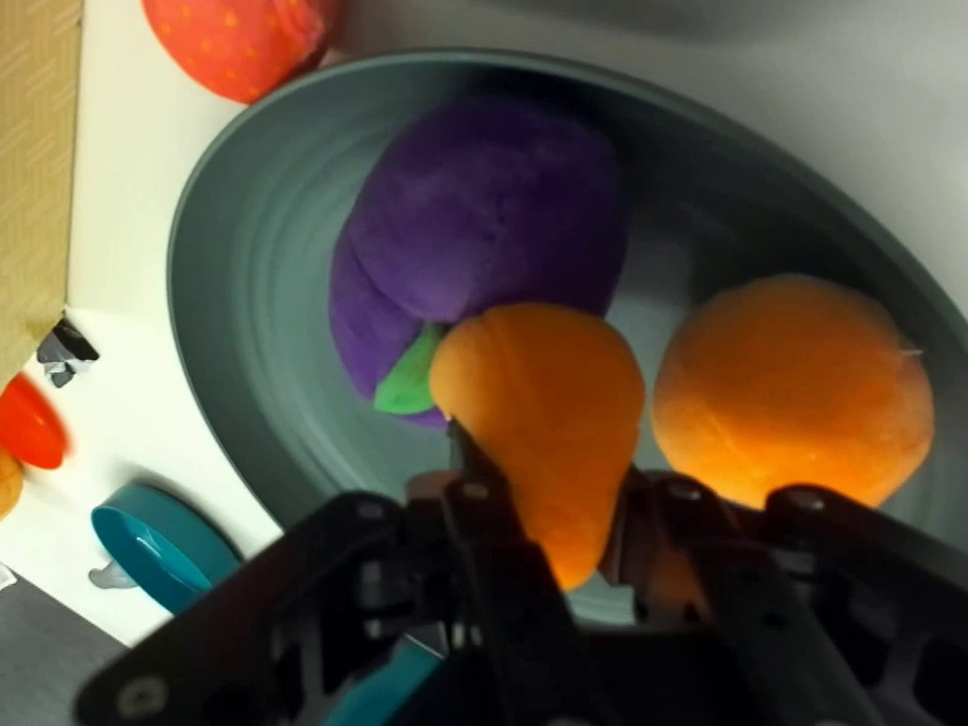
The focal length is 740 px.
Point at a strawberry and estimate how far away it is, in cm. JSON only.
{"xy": [233, 41], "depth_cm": 16.5}
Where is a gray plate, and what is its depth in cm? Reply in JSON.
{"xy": [283, 393], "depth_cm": 29.3}
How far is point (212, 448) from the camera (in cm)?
39.0
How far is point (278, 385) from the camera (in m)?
0.291
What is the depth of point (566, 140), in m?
0.146
